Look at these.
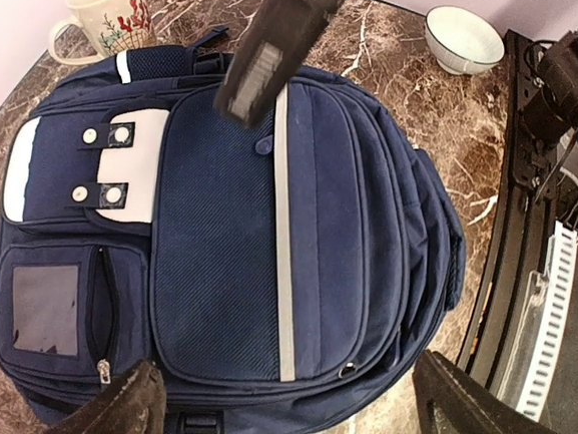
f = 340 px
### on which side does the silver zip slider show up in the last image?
Left

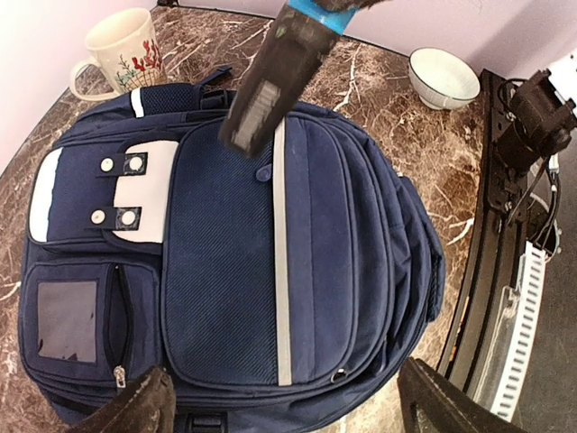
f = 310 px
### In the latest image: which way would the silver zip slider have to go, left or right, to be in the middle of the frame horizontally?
Right

